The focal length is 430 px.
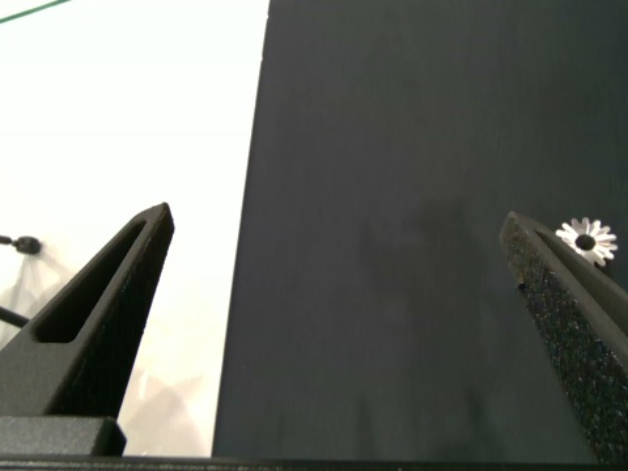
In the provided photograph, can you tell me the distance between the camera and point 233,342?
19.34 inches

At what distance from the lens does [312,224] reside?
52.1 centimetres

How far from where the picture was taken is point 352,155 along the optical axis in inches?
21.32

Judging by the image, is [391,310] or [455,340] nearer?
[455,340]

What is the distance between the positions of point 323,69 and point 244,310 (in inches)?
14.11

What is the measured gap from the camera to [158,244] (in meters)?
0.111

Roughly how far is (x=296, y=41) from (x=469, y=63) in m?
0.262

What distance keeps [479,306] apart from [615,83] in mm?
298

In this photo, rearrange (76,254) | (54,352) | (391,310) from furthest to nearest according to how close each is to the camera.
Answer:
(76,254)
(391,310)
(54,352)

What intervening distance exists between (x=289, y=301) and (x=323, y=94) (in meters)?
0.294

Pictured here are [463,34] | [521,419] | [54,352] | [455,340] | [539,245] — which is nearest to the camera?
[54,352]

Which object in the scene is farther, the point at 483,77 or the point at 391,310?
the point at 483,77

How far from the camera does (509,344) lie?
0.408 metres

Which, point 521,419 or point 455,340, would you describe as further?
point 455,340

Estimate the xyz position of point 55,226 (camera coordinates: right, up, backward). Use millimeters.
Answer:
(-961, 31, -1542)

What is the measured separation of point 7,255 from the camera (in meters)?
1.566

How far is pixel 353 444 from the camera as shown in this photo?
414mm

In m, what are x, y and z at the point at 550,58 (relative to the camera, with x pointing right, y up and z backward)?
(0.282, 0.212, -0.512)

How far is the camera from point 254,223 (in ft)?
1.789

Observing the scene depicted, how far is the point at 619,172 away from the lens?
0.439 meters

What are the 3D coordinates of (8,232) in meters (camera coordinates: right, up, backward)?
(-1.196, 0.013, -1.613)

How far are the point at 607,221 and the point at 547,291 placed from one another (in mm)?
398

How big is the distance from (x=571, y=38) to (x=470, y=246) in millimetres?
292
